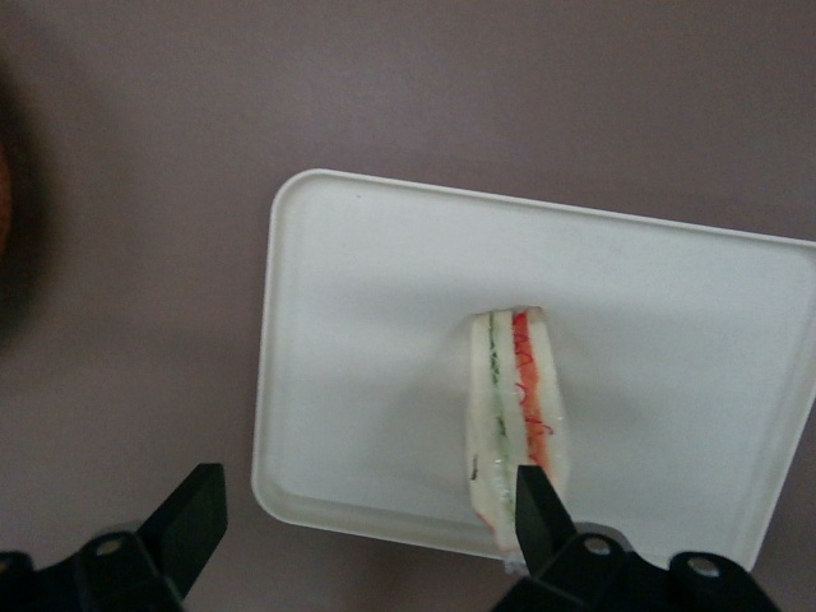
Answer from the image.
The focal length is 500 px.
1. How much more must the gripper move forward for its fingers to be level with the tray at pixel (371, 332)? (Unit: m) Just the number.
0.189
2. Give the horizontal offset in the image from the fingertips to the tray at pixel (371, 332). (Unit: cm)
1.5 left
